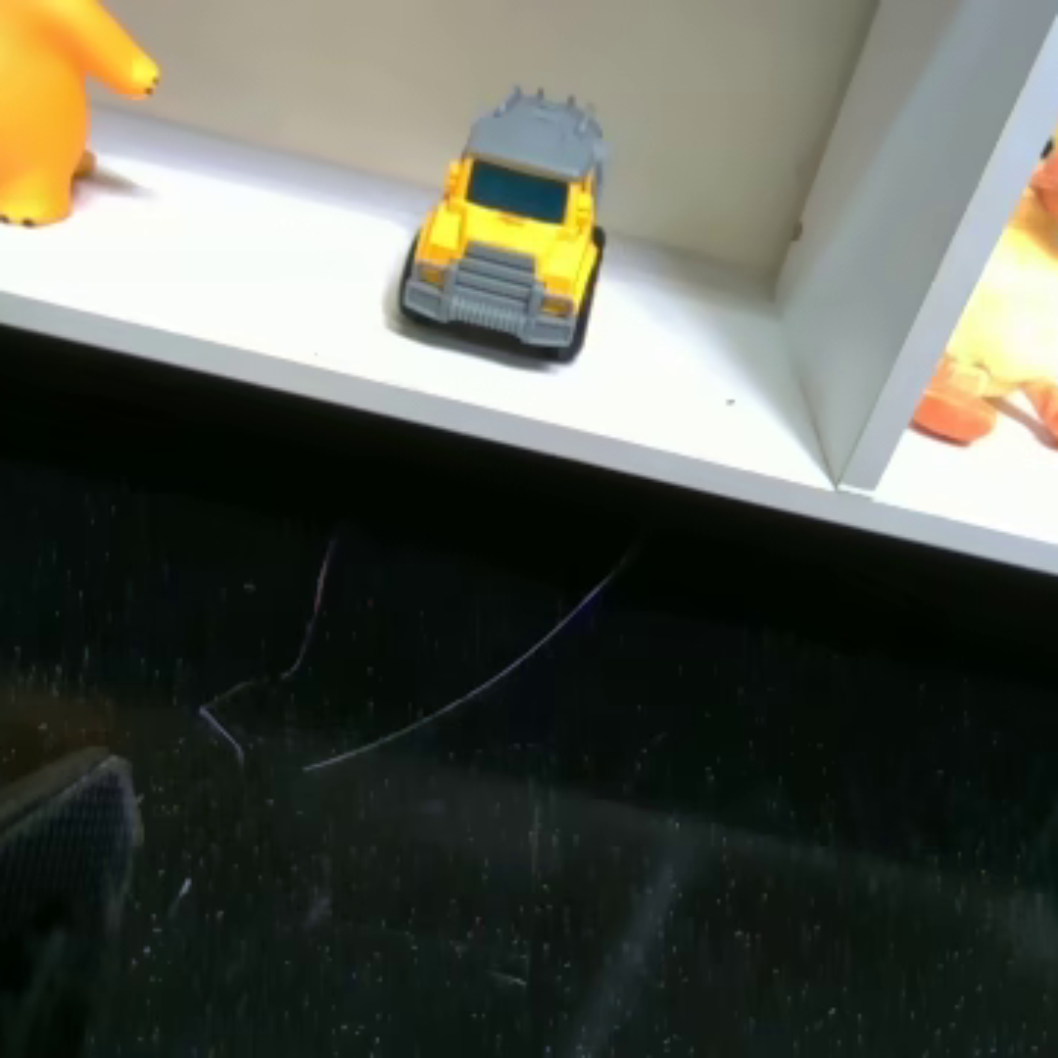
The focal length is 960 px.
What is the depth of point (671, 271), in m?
0.441
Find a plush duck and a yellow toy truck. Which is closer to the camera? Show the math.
Plush duck: at (1015, 336), depth ≈ 34.5 cm
Yellow toy truck: at (506, 248), depth ≈ 29.4 cm
Depths: 29.4 < 34.5
Closer: yellow toy truck
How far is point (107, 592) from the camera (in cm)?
32.6
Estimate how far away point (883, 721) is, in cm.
36.0
